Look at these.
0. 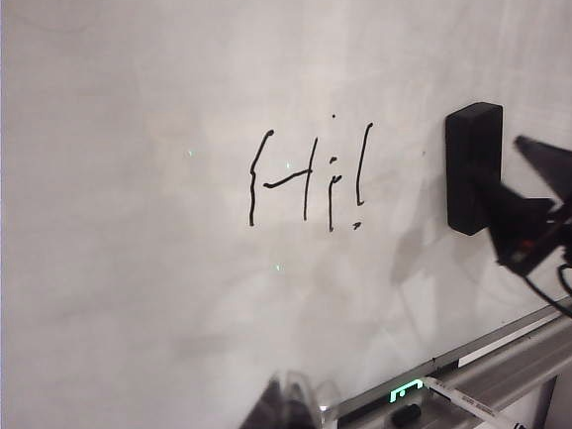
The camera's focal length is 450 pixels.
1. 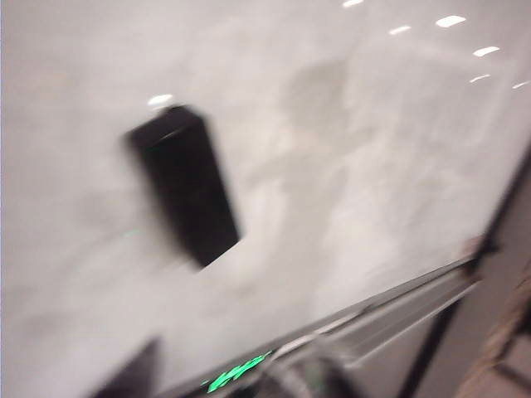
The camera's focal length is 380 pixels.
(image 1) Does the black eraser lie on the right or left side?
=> Left.
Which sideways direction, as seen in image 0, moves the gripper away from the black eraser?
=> Left.
